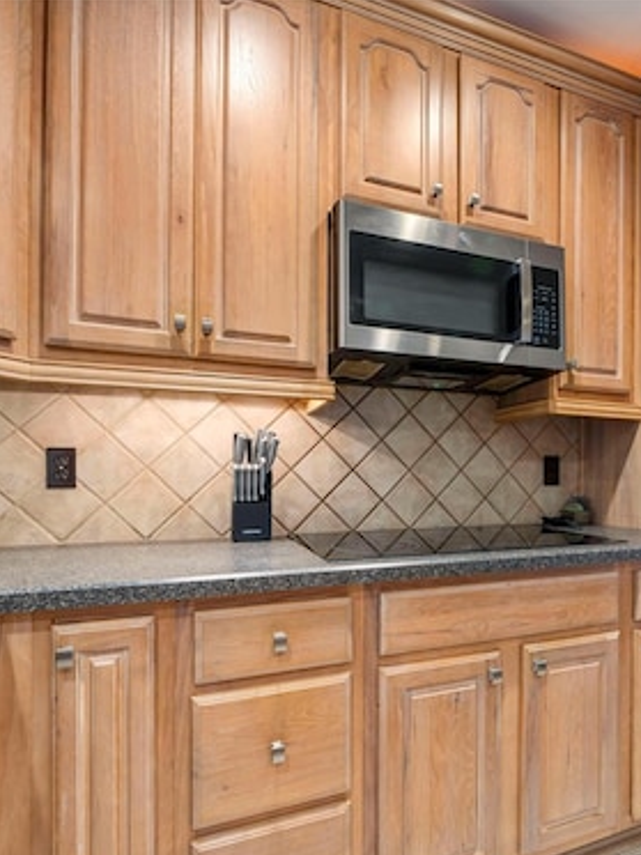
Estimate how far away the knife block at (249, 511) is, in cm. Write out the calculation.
Endpoints: (267, 473), (267, 540)
Real size ≈ 19.8 cm
Size in the image = 540 − 473 = 67 px
Focal length ≈ 570 px
Depth = focal length × real size / size in the image = 570 × 19.8 / 67 = 168.4 cm
